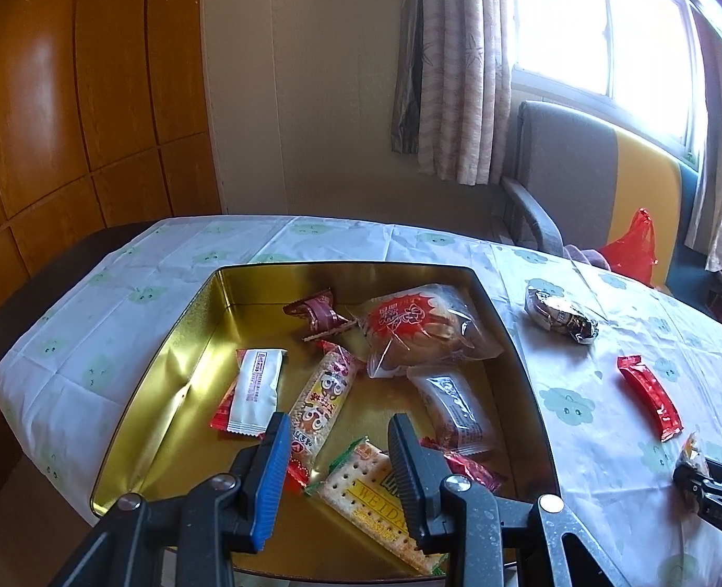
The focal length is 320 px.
Say the depth of the small dark cake pack at pixel <456, 406>.
Options: 5.4 inches | 13.9 inches | 8.6 inches
Answer: 8.6 inches
ok so the twisted maroon sweet at pixel <318, 312> and the cracker pack at pixel <378, 500>, which one is further away from the camera in this shot
Options: the cracker pack | the twisted maroon sweet
Answer: the twisted maroon sweet
Range to the curtain at pixel <451, 72>?
Options: 34.3 inches | 69.3 inches
Answer: 34.3 inches
What's the range from the camera to the long cartoon-printed bar at pixel <323, 401>?
Options: 12.3 inches | 8.4 inches | 3.9 inches | 5.7 inches
Answer: 8.4 inches
Under 20 inches from the camera, the white sachet at pixel <258, 390>?
Options: No | Yes
Answer: Yes
Using depth, how far is the twisted maroon sweet at pixel <318, 312> from the cracker pack at pixel <378, 500>?
Options: 6.7 inches | 11.0 inches
Answer: 6.7 inches
